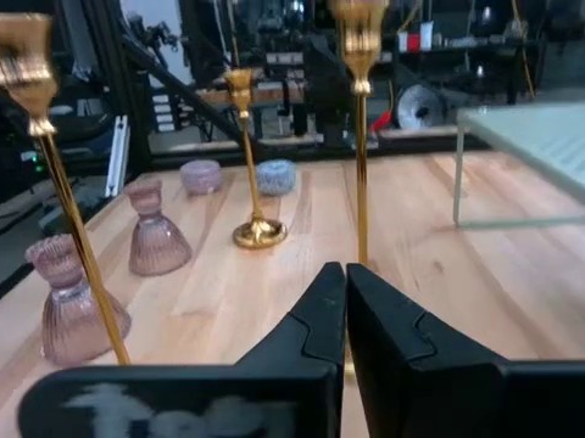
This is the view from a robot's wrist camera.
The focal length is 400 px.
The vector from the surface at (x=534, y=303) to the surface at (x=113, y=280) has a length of 0.410 m.
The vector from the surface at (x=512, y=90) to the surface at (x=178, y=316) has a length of 5.335 m.
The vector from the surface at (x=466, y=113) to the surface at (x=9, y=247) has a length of 2.655 m.
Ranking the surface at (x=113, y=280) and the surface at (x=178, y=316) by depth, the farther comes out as the surface at (x=113, y=280).
